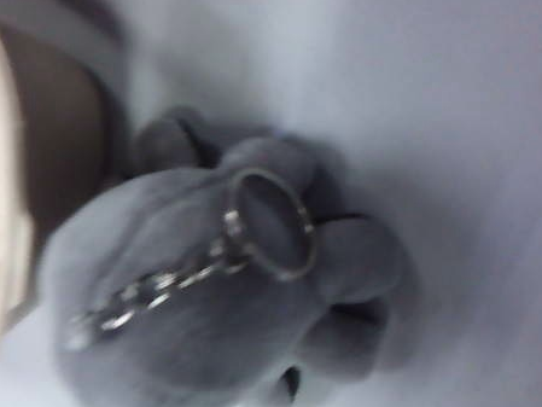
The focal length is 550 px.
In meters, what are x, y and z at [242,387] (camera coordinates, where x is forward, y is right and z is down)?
(0.109, -0.006, 0.037)

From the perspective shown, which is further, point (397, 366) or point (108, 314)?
point (397, 366)

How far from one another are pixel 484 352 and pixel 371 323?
0.026 m

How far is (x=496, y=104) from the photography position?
0.390 feet

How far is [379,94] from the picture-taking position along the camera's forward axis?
12.9 centimetres

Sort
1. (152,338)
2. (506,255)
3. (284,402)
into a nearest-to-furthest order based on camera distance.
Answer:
(152,338) < (506,255) < (284,402)

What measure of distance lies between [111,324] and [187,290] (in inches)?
0.60

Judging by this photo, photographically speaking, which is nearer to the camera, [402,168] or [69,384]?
[69,384]

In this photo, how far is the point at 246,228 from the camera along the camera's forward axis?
0.107 metres

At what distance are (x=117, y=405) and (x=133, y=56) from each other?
0.098 m

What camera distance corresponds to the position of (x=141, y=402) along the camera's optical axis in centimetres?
10.0

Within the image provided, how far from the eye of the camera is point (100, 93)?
16.4cm

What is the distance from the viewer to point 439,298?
131mm

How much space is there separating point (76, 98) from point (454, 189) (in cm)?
10.3

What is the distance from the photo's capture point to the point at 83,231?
0.109 meters

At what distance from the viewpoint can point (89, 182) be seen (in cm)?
15.5

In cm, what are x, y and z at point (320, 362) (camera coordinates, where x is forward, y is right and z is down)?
(13.2, 1.2, 3.8)
